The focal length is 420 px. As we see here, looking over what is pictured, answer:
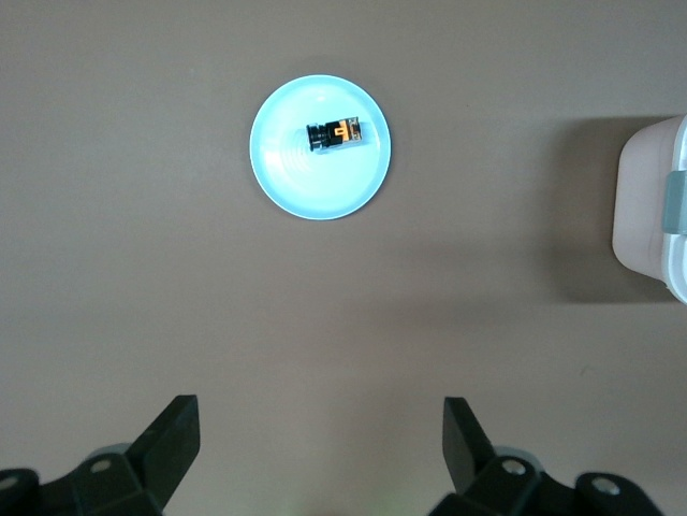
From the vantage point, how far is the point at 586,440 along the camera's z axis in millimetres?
636

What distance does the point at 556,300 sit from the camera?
60.0 cm

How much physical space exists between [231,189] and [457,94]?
332 mm

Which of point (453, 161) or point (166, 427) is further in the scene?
point (453, 161)

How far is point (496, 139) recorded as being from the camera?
563 millimetres

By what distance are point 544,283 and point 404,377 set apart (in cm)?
24.5

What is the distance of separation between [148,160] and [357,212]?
29.5cm

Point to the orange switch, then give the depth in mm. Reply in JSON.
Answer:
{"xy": [337, 132], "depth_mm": 524}

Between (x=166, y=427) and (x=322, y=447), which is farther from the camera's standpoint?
(x=322, y=447)

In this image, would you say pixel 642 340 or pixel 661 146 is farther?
pixel 642 340

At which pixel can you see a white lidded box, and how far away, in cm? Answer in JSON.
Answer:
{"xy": [648, 204], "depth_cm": 48.9}

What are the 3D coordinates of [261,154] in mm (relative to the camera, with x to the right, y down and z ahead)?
(-114, -145, 556)

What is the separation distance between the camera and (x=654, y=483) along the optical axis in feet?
2.125

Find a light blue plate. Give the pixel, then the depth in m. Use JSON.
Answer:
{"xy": [290, 184], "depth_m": 0.567}

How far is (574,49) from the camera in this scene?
21.44 inches

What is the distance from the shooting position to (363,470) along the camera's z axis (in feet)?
2.110

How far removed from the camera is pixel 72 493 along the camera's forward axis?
0.098 m

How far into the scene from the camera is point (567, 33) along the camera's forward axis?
541 millimetres

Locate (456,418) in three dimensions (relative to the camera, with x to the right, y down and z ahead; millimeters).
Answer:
(35, 50, 134)

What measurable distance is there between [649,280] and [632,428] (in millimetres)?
232
